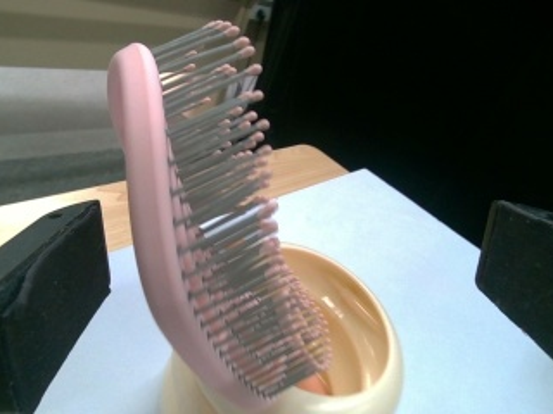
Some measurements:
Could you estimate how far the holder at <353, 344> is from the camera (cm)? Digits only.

18.7

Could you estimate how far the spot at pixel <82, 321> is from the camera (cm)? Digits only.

7.9

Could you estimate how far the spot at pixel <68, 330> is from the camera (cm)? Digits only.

7.4

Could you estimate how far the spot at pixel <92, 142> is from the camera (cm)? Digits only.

154.4

